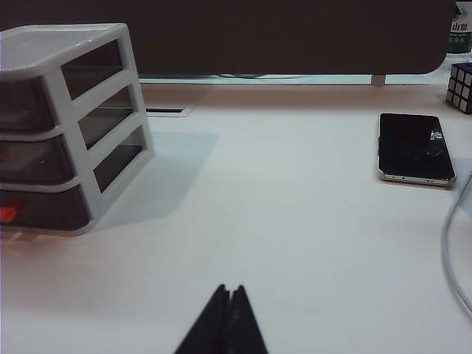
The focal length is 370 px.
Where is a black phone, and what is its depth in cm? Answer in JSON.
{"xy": [414, 147], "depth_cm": 44.8}
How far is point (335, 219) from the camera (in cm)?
35.2
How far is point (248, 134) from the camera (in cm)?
51.8
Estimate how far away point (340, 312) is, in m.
0.264
